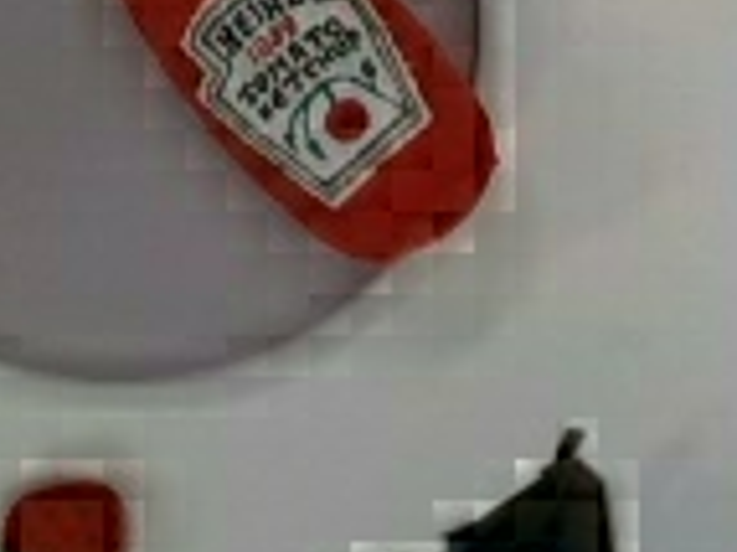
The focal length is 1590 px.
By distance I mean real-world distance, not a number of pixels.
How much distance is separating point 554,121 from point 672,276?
2.62 inches

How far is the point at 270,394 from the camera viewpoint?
54.2 cm

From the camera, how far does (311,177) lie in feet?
1.588

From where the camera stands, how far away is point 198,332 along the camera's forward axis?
534 millimetres

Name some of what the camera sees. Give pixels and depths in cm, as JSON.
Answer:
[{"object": "ketchup", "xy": [229, 23], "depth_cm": 47.9}]

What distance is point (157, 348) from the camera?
537 mm

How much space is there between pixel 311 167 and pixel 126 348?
0.100 m

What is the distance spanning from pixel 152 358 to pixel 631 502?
0.167 metres

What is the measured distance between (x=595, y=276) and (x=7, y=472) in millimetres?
205

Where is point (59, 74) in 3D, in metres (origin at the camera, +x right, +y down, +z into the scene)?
(-0.099, -0.065, 0.522)

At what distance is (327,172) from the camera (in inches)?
18.98

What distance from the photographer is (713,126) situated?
0.523m

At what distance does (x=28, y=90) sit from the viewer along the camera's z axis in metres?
0.522

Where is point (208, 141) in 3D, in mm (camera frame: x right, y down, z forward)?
(-52, -44, 524)

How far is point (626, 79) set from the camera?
0.521m
